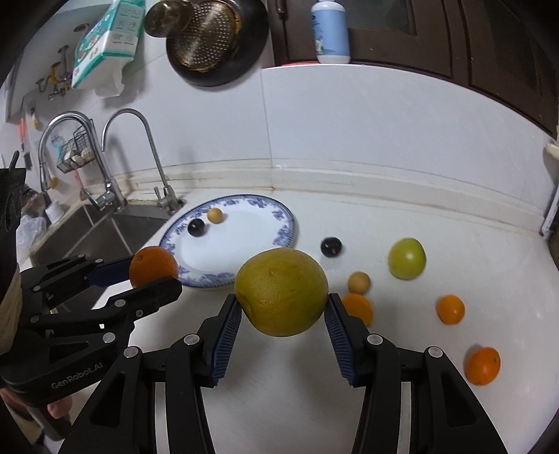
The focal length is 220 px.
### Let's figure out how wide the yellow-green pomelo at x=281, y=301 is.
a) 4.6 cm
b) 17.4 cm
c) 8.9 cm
a

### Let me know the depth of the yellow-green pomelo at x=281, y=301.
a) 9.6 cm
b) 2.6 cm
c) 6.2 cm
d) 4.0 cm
a

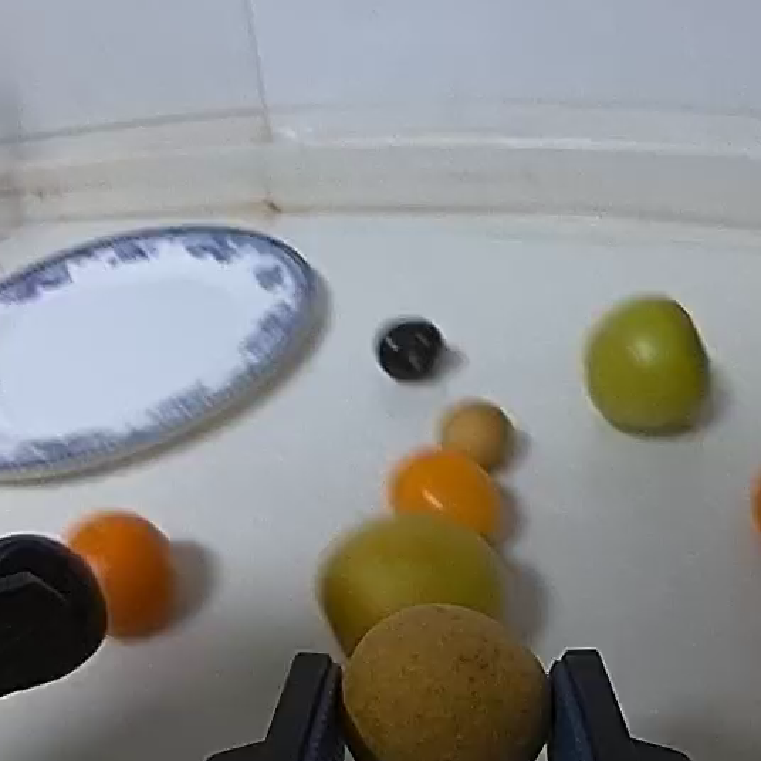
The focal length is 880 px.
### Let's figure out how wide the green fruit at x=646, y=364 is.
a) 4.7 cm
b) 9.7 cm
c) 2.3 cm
a

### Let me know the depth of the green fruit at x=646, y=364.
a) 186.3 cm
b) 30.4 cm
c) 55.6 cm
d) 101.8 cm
b

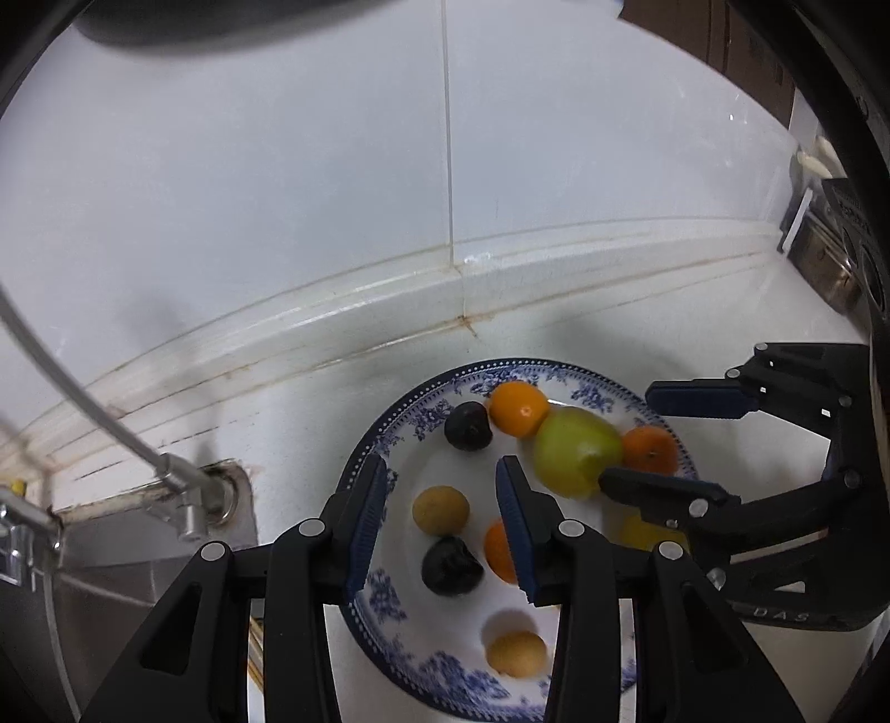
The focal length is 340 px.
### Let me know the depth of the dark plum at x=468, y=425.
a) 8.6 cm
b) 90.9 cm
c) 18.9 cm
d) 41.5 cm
c

